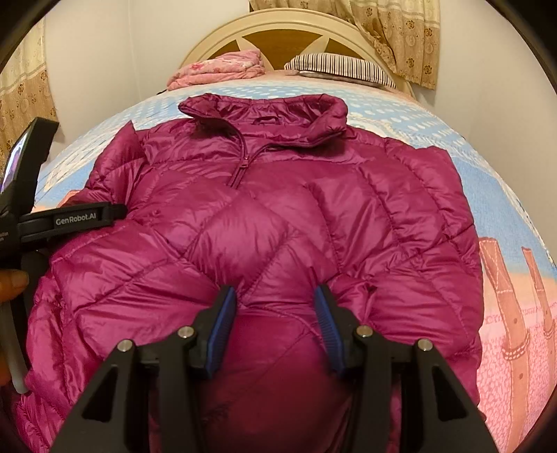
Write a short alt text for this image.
A gripper reaches toward a puffy jacket laid out on a bed.
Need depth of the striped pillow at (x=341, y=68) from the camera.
Maybe 34.1 inches.
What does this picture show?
A magenta quilted jacket is spread on a bed with a patterned cover, with black gripper jaws in front of it and a hand holding a black device at the left edge.
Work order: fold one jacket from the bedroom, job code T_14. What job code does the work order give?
T_14
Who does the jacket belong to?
Can't tell from the photo.
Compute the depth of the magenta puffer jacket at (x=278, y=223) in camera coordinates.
Estimated at 5.1 inches.
